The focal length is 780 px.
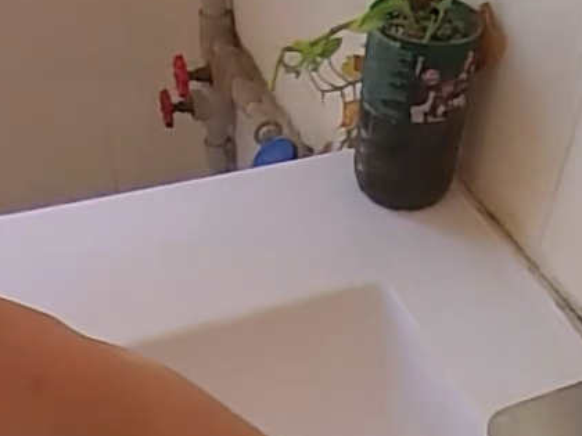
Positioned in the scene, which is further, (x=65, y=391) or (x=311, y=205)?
(x=311, y=205)

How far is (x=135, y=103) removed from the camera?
1.43 m

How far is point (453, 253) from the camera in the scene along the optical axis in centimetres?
65.3

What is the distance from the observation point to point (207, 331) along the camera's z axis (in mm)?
591

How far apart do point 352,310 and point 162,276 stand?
0.20 m

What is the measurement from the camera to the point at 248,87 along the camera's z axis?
46.60 inches

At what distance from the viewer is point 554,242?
0.60 m

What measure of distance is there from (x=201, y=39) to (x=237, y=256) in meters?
0.68

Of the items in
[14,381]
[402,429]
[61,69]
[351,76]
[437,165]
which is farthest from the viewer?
[61,69]

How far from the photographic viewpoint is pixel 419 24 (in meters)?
0.61

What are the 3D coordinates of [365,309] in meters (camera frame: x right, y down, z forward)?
(0.056, 0.069, 0.579)

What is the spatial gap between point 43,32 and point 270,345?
95.8 centimetres

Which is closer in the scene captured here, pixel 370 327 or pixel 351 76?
pixel 370 327

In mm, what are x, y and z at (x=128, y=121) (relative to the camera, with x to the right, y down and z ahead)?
(-290, -174, 1451)

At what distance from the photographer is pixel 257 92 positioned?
115.5cm

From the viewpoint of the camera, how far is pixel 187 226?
27.97 inches

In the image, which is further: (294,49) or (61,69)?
(61,69)

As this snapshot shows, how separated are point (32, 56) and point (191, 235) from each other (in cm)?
81.8

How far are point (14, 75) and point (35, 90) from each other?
0.135 ft

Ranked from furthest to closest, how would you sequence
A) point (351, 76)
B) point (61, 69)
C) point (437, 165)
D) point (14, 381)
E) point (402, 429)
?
point (61, 69) → point (351, 76) → point (437, 165) → point (402, 429) → point (14, 381)

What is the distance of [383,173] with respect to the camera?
2.170ft

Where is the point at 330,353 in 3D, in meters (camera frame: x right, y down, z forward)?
(0.030, 0.102, 0.580)

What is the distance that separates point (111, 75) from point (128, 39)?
0.08m
